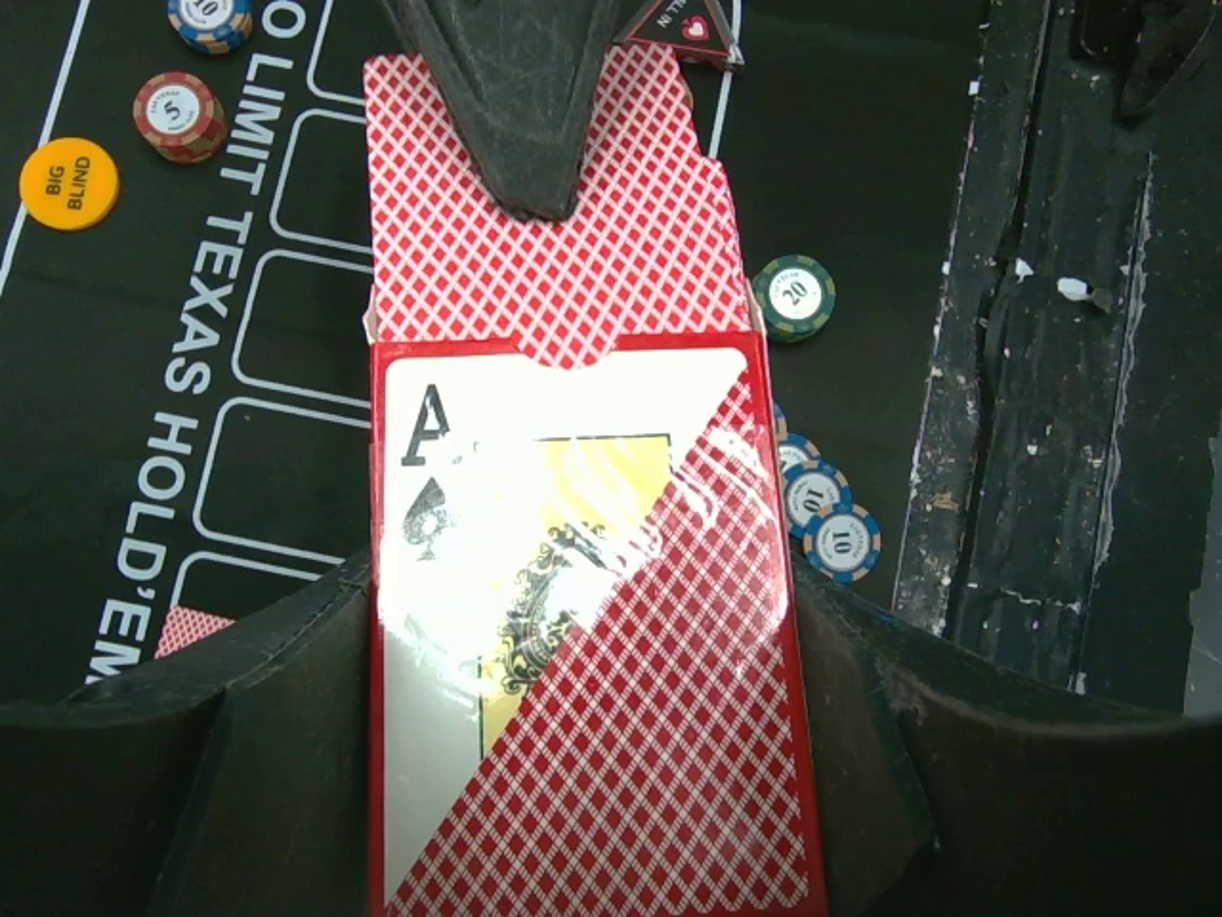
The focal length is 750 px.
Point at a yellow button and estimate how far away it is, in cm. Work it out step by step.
Pixel: (69, 182)
Edges: (69, 138), (69, 230)
Size in pixels = 230 - 138 = 92 px
Actual size ≈ 4.9 cm
Distance = focal length * actual size / size in pixels = 750 * 4.9 / 92 = 39.9 cm
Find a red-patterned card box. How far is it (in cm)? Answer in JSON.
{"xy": [573, 629], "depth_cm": 11.0}
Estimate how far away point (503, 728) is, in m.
0.06
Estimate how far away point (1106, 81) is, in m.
0.41
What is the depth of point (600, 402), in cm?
11.9
